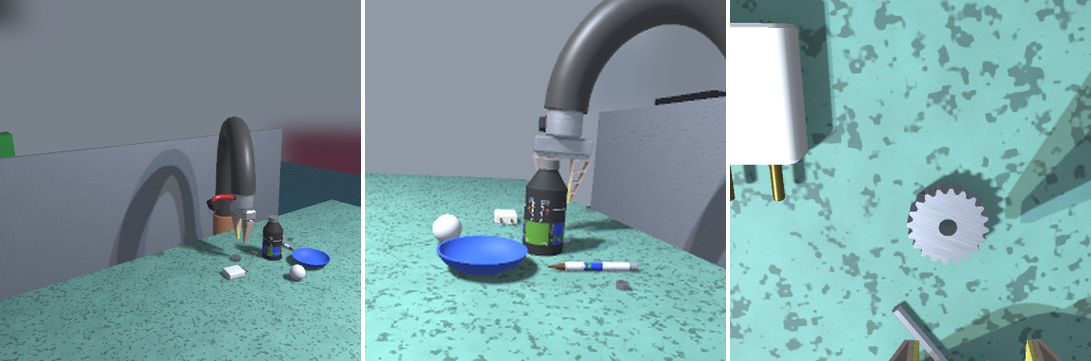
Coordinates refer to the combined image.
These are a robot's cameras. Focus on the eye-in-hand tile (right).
distance from the plug seen at (738, 96) to the gear seen at (953, 234) (meters): 0.09
the gear seen at (953, 234) distance from lens (meters): 0.18
the spot at pixel (736, 104) to the hex key seen at (939, 355) dist (meters): 0.13
camera depth of the spot at pixel (1088, 106) (meters): 0.17
